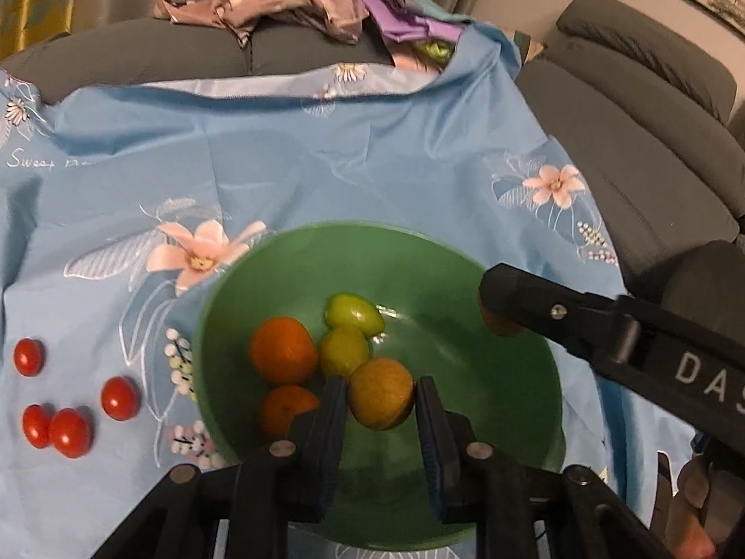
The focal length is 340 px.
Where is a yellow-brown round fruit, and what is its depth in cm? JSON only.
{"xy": [380, 401], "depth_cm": 11.4}
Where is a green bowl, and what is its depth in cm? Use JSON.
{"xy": [493, 398], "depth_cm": 22.7}
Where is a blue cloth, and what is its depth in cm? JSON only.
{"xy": [329, 163], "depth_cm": 39.8}
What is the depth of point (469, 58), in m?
0.468
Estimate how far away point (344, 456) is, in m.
0.193
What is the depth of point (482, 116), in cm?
56.6
